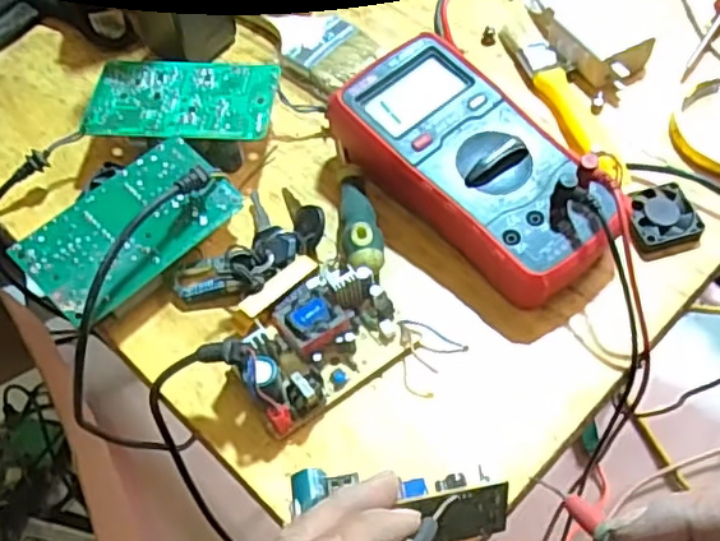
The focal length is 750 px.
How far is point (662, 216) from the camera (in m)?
0.457
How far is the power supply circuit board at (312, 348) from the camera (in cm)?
41.6
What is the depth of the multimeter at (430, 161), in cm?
45.6
